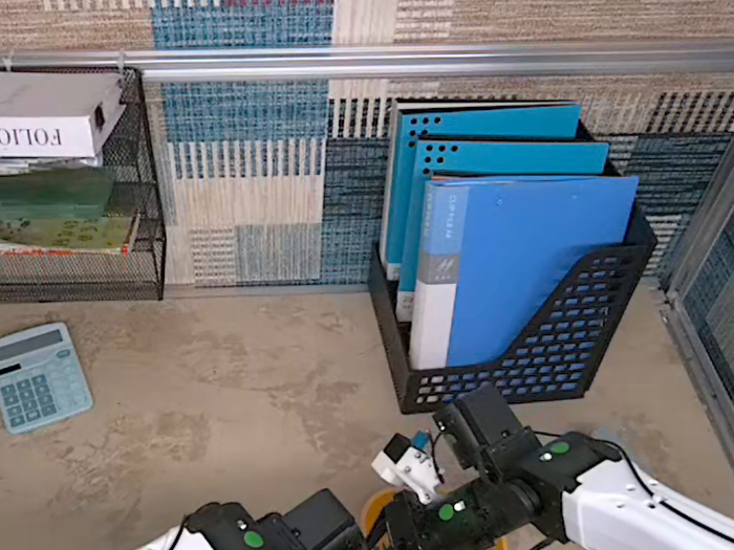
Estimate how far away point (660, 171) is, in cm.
112.1
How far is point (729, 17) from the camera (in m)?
0.945
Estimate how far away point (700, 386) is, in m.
1.127
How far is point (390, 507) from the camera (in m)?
0.768
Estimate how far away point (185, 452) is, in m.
1.052
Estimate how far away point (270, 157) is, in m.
1.098
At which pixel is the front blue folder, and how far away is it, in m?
(494, 253), 0.940 m
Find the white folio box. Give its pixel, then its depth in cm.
(76, 111), 78.7 cm
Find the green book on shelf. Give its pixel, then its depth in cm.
(66, 193), 103.2 cm
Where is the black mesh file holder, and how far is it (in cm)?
(551, 348), 100.8 cm
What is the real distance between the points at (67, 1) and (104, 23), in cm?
4.6
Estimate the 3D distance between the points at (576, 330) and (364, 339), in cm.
30.1
